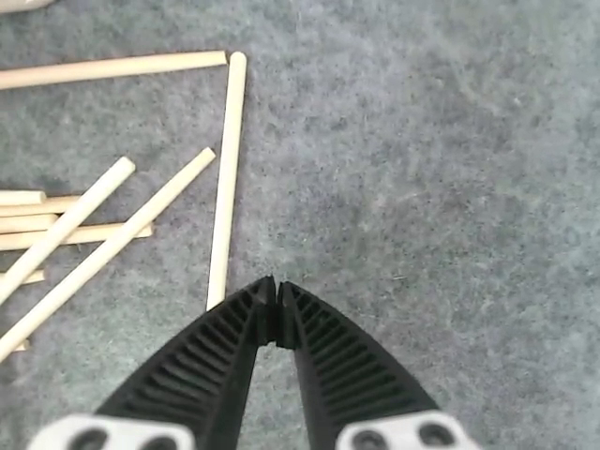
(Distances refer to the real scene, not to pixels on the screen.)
Please determine how far apart the spot at pixel (304, 113) and the spot at pixel (57, 196) are.
Answer: about 3.5 inches
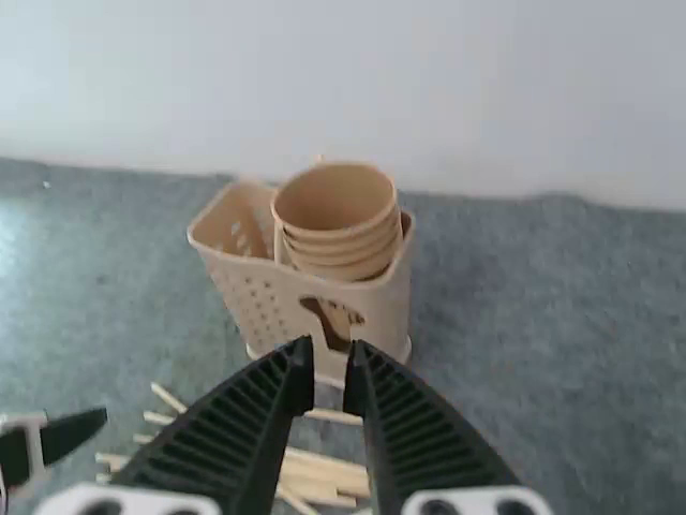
Please determine how far apart the spot at pixel (403, 108) and the spot at pixel (651, 485) are.
Answer: about 16.7 inches
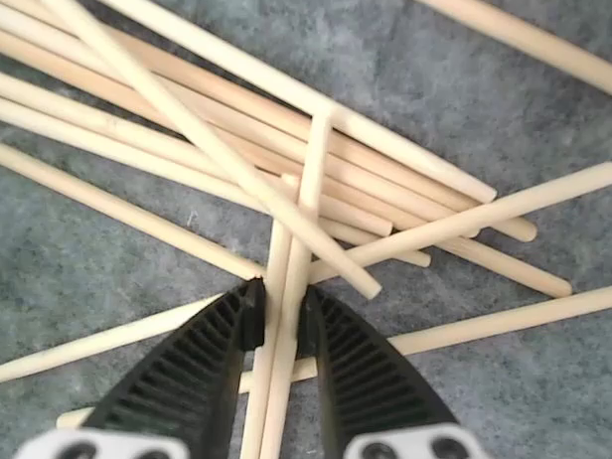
Please determine how far apart the spot at pixel (219, 138) and the spot at pixel (315, 67) are.
Answer: about 1.2 inches
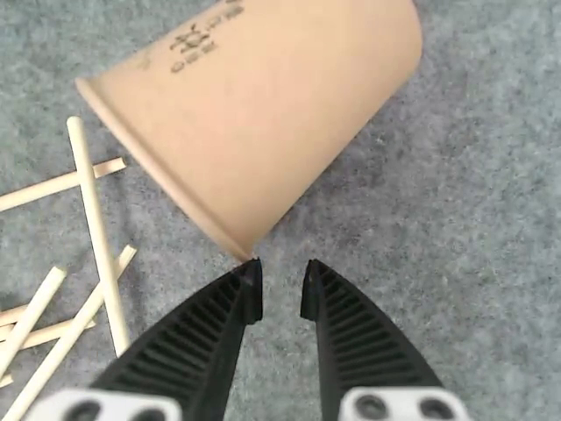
Please determine how far apart the spot at pixel (281, 74) and the spot at pixel (505, 399) are.
Answer: about 5.7 inches
